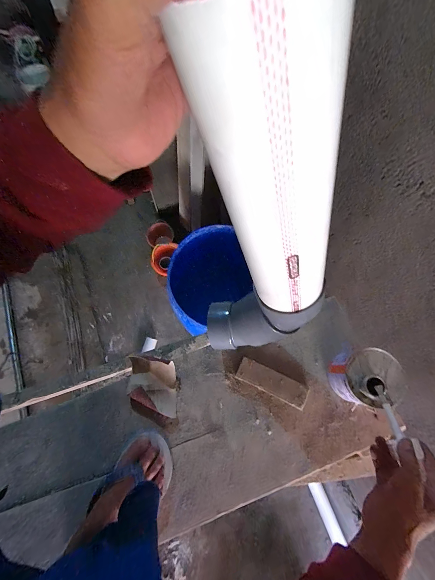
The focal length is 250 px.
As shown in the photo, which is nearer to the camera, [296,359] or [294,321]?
[294,321]

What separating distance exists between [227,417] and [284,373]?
0.15m

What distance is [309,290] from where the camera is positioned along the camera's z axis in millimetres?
295

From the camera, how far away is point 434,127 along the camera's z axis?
53.5cm

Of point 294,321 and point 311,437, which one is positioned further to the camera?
point 311,437

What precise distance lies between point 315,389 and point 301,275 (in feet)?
1.19

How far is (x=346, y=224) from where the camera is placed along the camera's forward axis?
0.85 metres

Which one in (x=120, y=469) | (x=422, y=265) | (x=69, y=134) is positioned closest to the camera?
(x=69, y=134)

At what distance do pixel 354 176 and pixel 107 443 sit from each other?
3.054ft

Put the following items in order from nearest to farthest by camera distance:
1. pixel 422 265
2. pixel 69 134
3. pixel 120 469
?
pixel 69 134 < pixel 120 469 < pixel 422 265

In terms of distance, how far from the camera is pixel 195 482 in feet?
1.58

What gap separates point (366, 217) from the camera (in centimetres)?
77.9

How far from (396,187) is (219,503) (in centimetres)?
82.2

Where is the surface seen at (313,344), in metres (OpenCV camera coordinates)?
(0.204, 0.116, 0.541)

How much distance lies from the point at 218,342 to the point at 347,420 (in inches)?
11.82

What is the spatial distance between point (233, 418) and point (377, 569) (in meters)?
0.28

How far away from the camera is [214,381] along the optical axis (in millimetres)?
533

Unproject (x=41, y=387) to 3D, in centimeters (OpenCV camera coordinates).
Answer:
(-50.9, 28.2, 73.0)

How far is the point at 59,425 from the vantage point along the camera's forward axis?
52.2cm

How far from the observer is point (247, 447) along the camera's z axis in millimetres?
496

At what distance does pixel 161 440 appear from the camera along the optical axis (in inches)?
19.46

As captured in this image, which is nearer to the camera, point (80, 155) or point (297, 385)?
point (80, 155)

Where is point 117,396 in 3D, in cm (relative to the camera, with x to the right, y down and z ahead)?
(-20.6, 21.9, 52.1)
